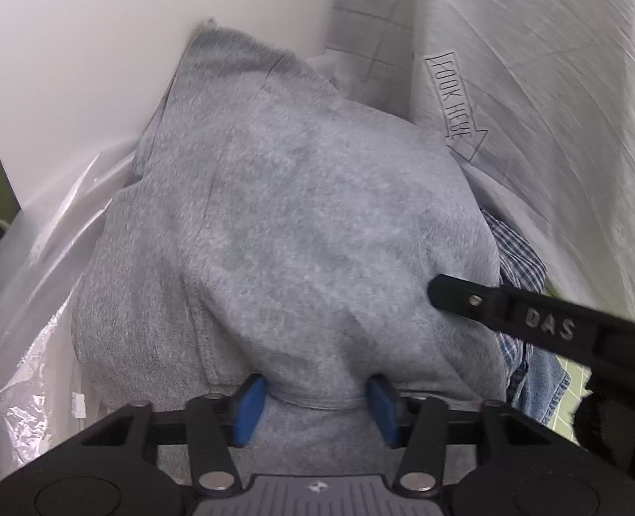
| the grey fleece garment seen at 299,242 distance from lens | 14.6 centimetres |
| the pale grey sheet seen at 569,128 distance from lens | 27.1 centimetres |
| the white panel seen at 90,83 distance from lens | 17.7 centimetres |
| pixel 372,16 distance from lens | 32.0 centimetres |
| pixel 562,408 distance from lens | 27.8 centimetres |
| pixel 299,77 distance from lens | 26.8 centimetres |
